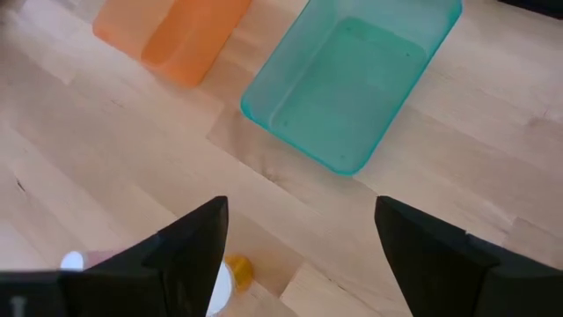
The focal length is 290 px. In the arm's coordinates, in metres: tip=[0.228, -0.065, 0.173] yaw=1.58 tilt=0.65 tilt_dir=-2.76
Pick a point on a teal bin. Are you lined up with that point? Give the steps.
Teal bin: pixel (327, 92)
Going straight down, the gripper lands at: (342, 219)
Offset right in the picture ~ -0.010 m
Offset up in the picture ~ 0.139 m
Picture right, in the arm's axes = (cos(yaw), sin(yaw)) = (cos(1.58), sin(1.58)) = (-0.009, 1.000)
Picture up, in the arm's axes = (-sin(yaw), cos(yaw)) = (-1.000, -0.009)
Move = offset right * picture right + offset up * picture up = -0.010 * (-0.009, 1.000) + 0.139 * (-1.000, -0.009) = (-0.139, -0.011) m
New position = tip + move = (0.228, -0.065) + (-0.139, -0.011) = (0.089, -0.076) m
Length of the move = sqrt((-0.139)**2 + (-0.011)**2) = 0.139 m
Lined up (within 0.02 m)? 0.139 >= 0.02, so no
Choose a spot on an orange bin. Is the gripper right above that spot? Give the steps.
Orange bin: pixel (171, 33)
Going straight down, the gripper lands at: (342, 219)
Offset right in the picture ~ -0.219 m
Offset up in the picture ~ 0.251 m
Picture right, in the arm's axes = (cos(yaw), sin(yaw)) = (cos(1.58), sin(1.58)) = (-0.009, 1.000)
Picture up, in the arm's axes = (-sin(yaw), cos(yaw)) = (-1.000, -0.009)
Move = offset right * picture right + offset up * picture up = -0.219 * (-0.009, 1.000) + 0.251 * (-1.000, -0.009) = (-0.249, -0.221) m
New position = tip + move = (0.228, -0.065) + (-0.249, -0.221) = (-0.021, -0.286) m
Length of the move = sqrt((-0.249)**2 + (-0.221)**2) = 0.333 m
Lined up (within 0.02 m)? 0.333 >= 0.02, so no
